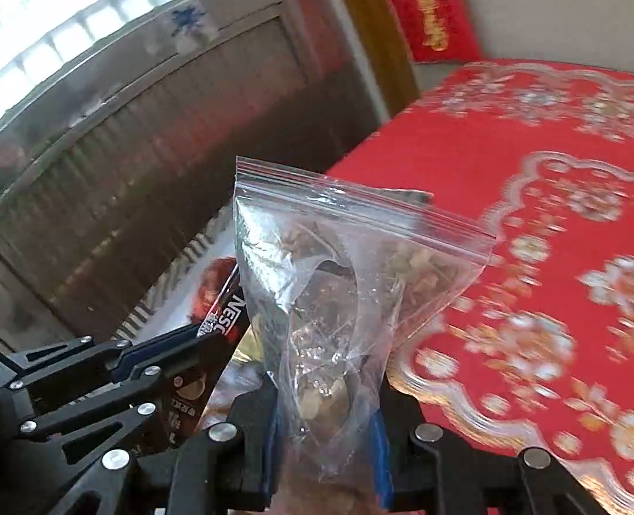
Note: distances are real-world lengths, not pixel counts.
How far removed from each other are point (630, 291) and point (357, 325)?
0.673 ft

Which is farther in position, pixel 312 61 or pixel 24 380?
pixel 312 61

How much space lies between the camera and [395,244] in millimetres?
120

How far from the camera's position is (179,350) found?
0.15 m

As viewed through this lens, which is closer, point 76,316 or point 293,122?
point 76,316

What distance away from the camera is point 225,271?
12.40 inches

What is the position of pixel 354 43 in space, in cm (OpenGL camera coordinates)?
(7.2, 42.6, -62.4)

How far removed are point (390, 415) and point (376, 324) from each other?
1.22 inches

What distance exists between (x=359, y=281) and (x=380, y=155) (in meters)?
0.33

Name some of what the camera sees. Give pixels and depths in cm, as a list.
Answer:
- red floral-cloth worktop (622, 237): 19.9 cm

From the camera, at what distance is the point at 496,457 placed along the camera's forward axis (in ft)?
0.22

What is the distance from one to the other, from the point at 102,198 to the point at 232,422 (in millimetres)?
493

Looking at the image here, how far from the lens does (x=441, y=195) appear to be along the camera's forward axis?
31.6 centimetres

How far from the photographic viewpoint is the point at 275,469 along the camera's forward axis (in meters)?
0.07

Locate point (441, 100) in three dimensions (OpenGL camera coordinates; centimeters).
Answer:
(17.8, 22.7, -46.2)

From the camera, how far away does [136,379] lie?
0.13 m

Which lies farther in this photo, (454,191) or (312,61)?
(312,61)

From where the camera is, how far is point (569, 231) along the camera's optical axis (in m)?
0.23
